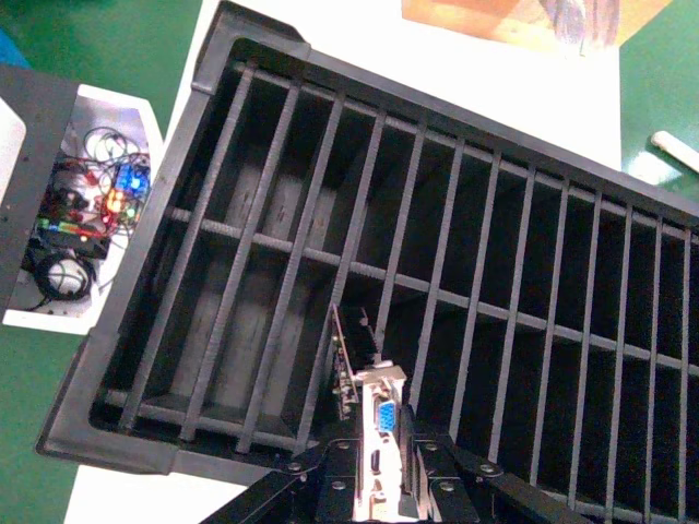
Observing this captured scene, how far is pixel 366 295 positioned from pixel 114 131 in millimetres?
984

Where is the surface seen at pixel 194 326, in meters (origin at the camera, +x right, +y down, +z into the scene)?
(-0.126, 0.050, 0.344)

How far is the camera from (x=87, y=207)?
1011 millimetres

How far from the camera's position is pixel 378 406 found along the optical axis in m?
0.160

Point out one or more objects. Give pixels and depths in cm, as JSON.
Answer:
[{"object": "graphics card", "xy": [381, 419], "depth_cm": 15.7}]

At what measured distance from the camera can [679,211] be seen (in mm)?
326

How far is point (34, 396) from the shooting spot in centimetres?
104.1

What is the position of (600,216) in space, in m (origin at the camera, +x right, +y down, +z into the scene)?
(0.195, -0.038, 0.334)

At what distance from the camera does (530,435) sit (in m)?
0.279

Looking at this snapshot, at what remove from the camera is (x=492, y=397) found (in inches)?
10.99

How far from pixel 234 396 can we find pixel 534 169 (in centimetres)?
28.6

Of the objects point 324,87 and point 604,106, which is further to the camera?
point 604,106

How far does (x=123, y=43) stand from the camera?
1237 millimetres

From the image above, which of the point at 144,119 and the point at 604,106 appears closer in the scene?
the point at 604,106

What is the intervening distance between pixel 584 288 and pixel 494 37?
0.424 meters

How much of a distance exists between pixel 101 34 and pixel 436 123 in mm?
1352

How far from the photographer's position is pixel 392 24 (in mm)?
550

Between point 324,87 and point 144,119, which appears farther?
point 144,119
